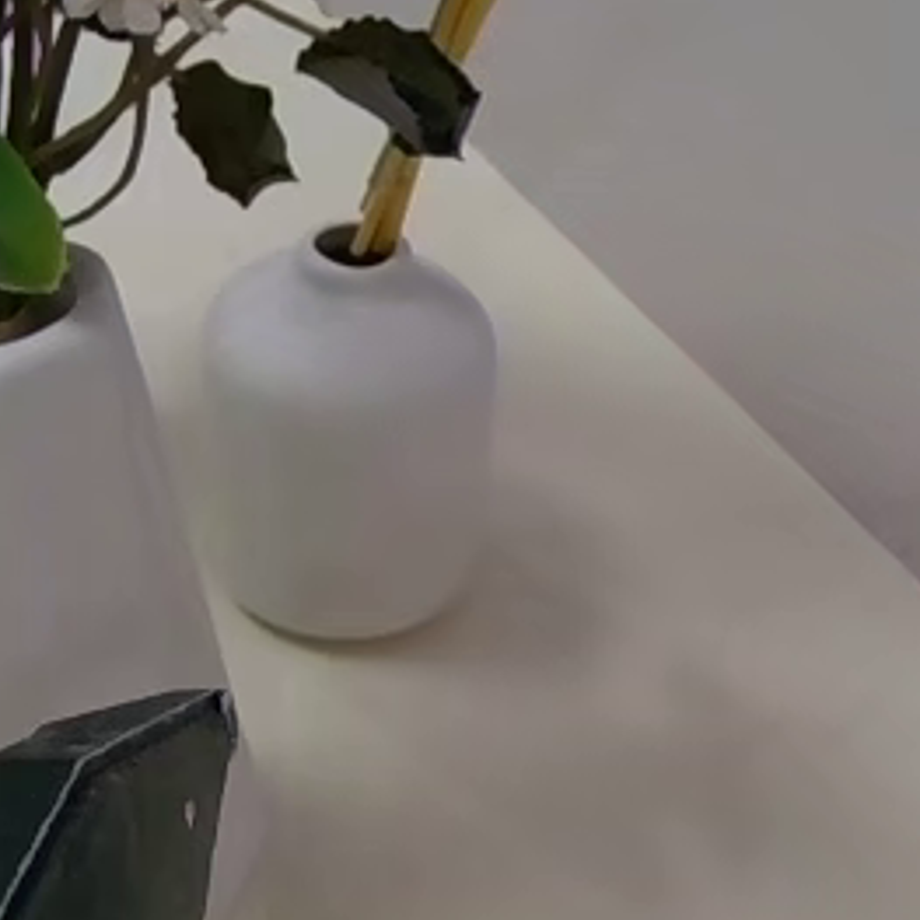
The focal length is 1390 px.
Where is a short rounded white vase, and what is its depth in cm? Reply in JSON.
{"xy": [348, 372], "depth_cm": 30.6}
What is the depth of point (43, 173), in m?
0.191
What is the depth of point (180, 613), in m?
0.237
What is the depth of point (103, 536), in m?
0.215
